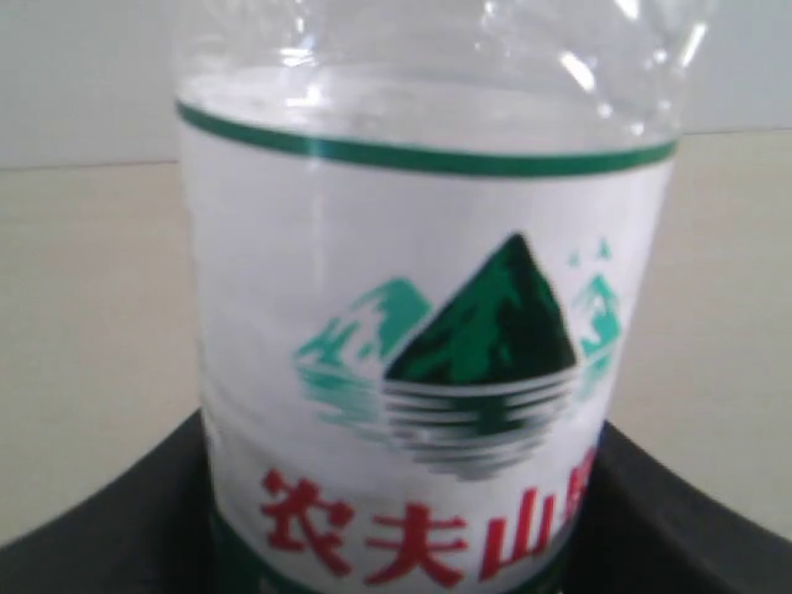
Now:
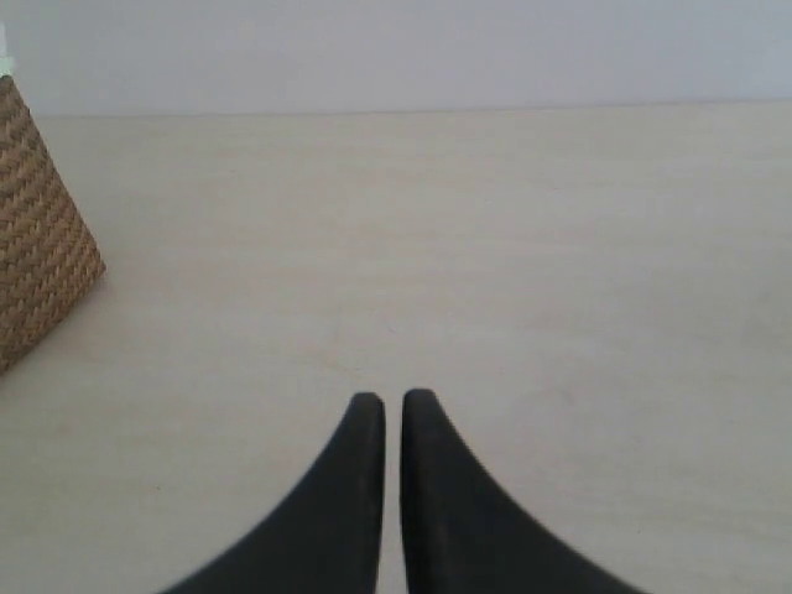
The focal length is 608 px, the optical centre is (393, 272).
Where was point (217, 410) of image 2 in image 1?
out of view
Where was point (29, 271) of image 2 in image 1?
out of view
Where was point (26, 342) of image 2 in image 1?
out of view
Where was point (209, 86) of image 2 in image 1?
out of view
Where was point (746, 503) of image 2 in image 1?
out of view
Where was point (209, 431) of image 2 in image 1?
out of view
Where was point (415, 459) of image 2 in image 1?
on the gripper
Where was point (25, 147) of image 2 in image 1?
out of view
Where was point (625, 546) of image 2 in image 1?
out of view
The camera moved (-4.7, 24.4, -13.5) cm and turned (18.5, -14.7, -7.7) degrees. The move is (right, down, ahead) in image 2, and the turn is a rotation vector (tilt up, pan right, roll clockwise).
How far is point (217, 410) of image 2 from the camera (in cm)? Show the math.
In image 1: out of view, so can't triangulate
Estimated depth ≈ 36.2 cm
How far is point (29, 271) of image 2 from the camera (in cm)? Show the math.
In image 1: out of view, so can't triangulate
Estimated depth ≈ 39.7 cm
